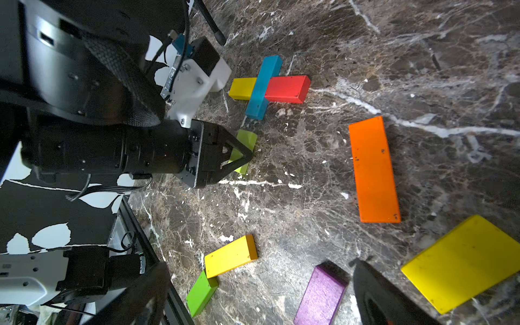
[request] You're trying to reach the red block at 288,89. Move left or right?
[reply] Right.
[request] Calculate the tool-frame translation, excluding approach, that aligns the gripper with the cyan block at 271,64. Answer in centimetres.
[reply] Right by 1.9 centimetres, up by 9.4 centimetres.
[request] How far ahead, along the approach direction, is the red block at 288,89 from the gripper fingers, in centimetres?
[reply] 19.8 centimetres.
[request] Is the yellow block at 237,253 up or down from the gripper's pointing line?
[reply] Down.
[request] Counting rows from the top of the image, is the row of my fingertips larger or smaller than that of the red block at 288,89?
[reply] Larger.
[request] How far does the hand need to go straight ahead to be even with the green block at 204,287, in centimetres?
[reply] 10.2 centimetres.
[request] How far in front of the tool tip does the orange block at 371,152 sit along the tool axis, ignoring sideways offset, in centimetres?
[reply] 9.2 centimetres.
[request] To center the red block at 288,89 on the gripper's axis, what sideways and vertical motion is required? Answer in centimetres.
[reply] Right by 3.8 centimetres, up by 6.5 centimetres.
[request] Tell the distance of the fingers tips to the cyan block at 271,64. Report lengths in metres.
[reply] 0.265 metres.
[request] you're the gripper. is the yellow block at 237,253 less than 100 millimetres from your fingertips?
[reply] No.
